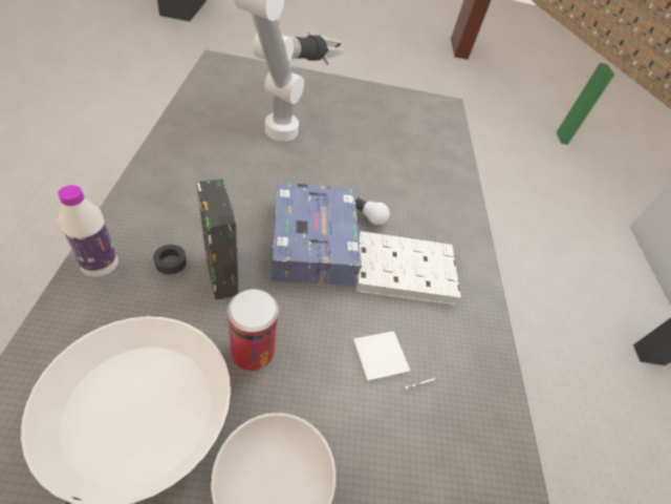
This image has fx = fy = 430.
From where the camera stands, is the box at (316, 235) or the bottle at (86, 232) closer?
The bottle.
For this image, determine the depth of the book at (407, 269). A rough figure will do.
31 inches.
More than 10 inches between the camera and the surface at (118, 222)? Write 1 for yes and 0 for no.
1
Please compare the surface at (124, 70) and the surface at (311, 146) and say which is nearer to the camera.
The surface at (311, 146).
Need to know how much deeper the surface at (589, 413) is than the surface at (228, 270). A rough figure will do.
32 inches.
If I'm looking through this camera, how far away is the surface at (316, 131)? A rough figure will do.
42 inches.
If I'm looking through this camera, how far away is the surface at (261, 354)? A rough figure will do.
24 inches.
